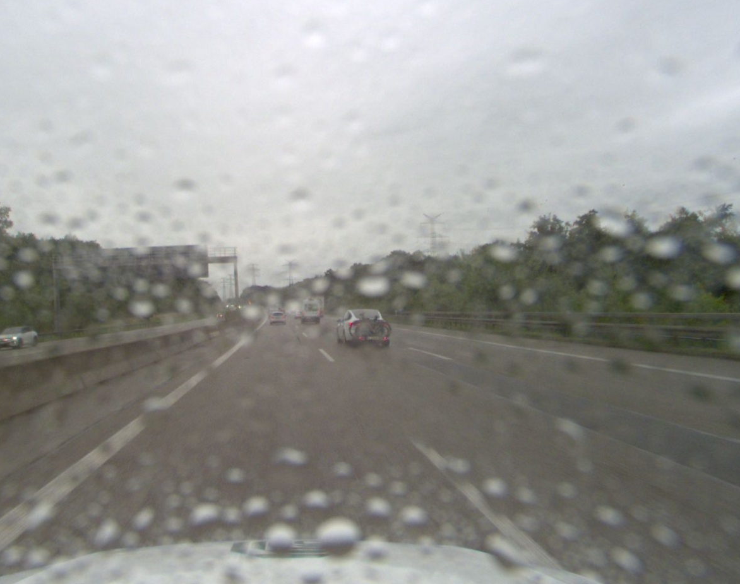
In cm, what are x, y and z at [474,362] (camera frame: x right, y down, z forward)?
(275, 197, 1782)

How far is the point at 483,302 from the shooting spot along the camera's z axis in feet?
180

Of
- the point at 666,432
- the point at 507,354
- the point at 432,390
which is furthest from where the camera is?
the point at 507,354

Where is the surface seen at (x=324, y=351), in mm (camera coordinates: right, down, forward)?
(-1897, 2258, 23226)

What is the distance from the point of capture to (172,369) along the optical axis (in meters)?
16.6

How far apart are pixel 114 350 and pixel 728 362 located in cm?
1551

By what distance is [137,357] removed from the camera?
17.1m

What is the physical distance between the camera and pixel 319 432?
761cm

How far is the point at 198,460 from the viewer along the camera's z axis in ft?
20.0

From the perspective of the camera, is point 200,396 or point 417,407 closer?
point 417,407

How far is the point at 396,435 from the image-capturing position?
24.8 feet

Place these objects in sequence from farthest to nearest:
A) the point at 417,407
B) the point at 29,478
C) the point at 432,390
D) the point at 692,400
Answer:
the point at 432,390 > the point at 692,400 > the point at 417,407 > the point at 29,478

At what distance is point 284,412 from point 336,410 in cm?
81

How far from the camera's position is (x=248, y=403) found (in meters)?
10.1

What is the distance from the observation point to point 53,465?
19.0 ft

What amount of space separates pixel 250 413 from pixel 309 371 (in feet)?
22.2

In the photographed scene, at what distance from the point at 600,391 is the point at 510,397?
1.70m

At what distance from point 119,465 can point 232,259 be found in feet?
193

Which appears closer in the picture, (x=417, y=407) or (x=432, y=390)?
(x=417, y=407)

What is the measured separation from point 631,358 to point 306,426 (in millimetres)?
13312

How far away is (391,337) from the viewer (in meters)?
23.8

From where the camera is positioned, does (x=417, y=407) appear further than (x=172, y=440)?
Yes

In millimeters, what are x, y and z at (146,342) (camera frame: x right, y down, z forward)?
(-7260, 1589, 18739)
